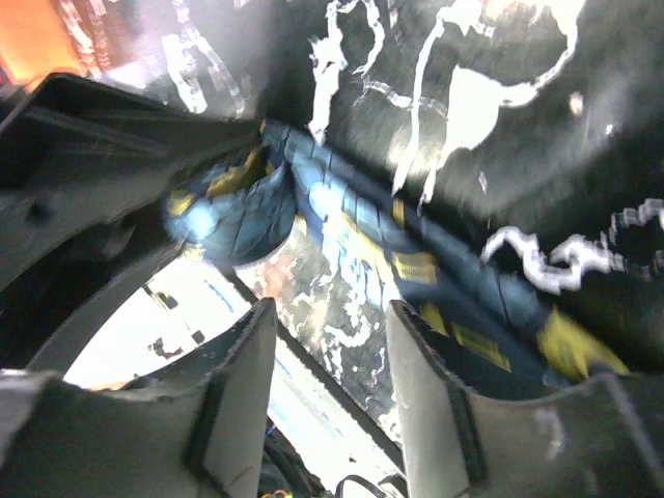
Input: What distance is the surface at (471, 88) from the camera at, in cm?
Output: Approx. 8.9 centimetres.
Input: When you look at this photo, can you tell me which of the two, the surface at (459, 79) or the surface at (183, 248), is positioned farther away from the camera that took it?
Output: The surface at (183, 248).
Input: I need to know: is the surface at (465, 129) over 20 centimetres from the camera?
Output: Nope.
Input: Verify: the surface at (70, 109) has smaller depth from the camera than the surface at (397, 427).
Output: Yep.
Input: For the log: distance between the surface at (183, 248) and the surface at (294, 68), in cm?
Output: Approx. 8.1 centimetres.
Input: Checking: how far is the surface at (294, 68) from my camera right now, in cm?
Output: Approx. 13.1 centimetres.
